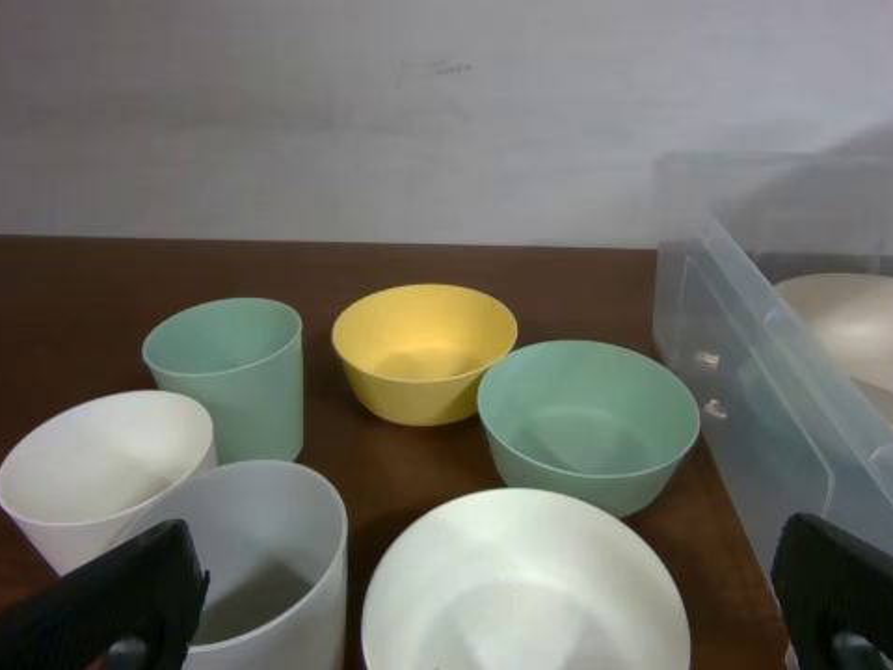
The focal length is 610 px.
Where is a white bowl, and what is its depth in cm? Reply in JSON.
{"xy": [519, 585], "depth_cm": 27.4}
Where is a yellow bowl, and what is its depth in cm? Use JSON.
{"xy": [425, 334], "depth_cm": 44.7}
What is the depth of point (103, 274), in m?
0.560
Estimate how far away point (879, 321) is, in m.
0.438
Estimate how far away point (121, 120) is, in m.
0.571
